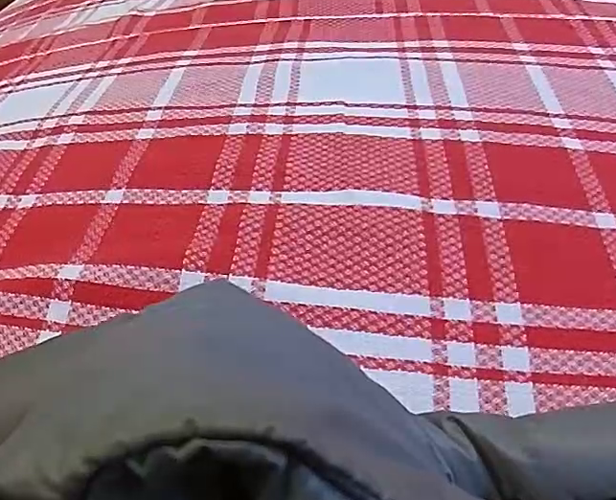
Compare the depth of the spot at pixel (488, 228) and the bed @ (413, 108); which is closer to the camera? Reply in plain English.
The spot at pixel (488, 228) is nearer.
Compare the depth of the spot at pixel (99, 142) and the spot at pixel (397, 454); which is closer to the camera? Reply in plain English.
The spot at pixel (397, 454) is nearer.
Compare the depth of the spot at pixel (413, 365) and the spot at pixel (152, 416); which is closer to the camera? Reply in plain English.
The spot at pixel (152, 416) is nearer.
Work out how far the spot at pixel (408, 32) is from the bed @ (413, 108). Measure in mm. Reply in plain English.
77mm or so.
